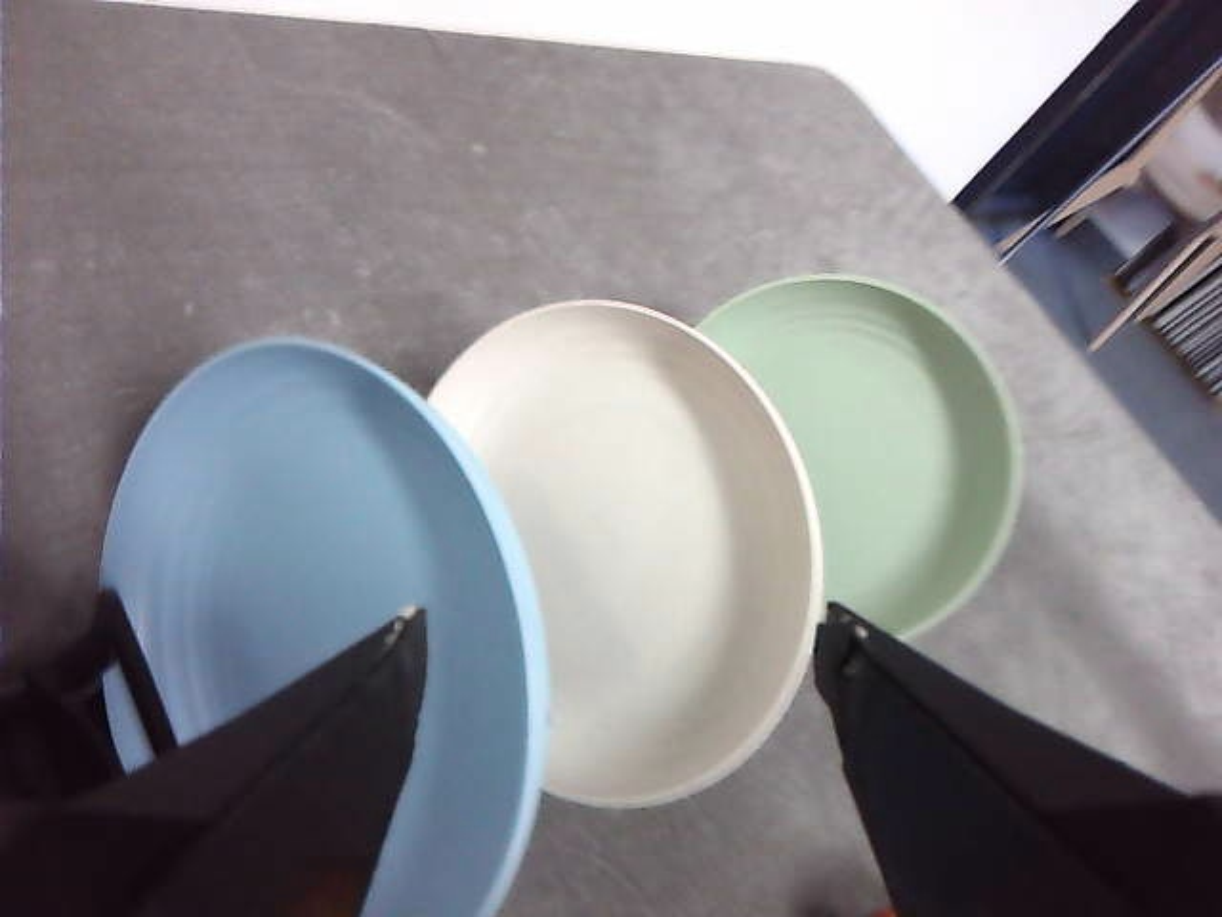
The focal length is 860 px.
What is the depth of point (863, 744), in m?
0.12
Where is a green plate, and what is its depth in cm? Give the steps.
Position in the image: (898, 411)
Edge pixels: (814, 277), (965, 596)
Size in pixels = sqrt((965 - 814)**2 + (596 - 277)**2) = 353 px
Actual size ~ 17.9 cm
Distance = focal length * actual size / size in pixels = 860 * 17.9 / 353 = 43.6 cm
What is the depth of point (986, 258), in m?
0.93
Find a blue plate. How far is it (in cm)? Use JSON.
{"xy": [298, 501], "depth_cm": 30.7}
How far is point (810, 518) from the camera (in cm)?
30.4
